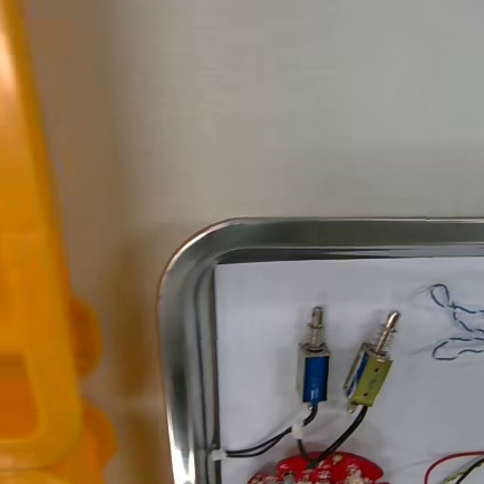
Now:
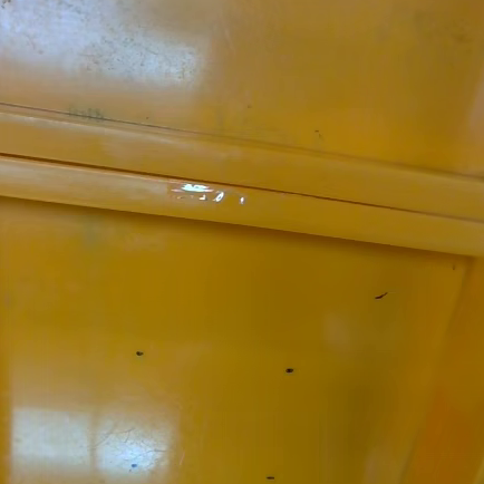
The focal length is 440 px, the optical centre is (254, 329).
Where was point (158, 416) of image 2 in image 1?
out of view
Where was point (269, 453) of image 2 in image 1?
out of view
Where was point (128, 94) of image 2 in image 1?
out of view
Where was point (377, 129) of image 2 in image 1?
out of view
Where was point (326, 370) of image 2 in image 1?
out of view
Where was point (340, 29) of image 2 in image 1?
out of view
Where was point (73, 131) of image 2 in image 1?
out of view
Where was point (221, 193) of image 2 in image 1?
out of view
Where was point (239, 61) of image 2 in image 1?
out of view
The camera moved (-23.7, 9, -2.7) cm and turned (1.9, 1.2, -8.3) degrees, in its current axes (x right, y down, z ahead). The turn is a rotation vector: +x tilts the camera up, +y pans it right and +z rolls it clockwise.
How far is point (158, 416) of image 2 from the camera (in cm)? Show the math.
Same point in image 1: out of view, so can't triangulate
Depth ≈ 28.7 cm
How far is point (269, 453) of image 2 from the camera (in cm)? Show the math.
Same point in image 1: out of view, so can't triangulate
Depth ≈ 30.5 cm
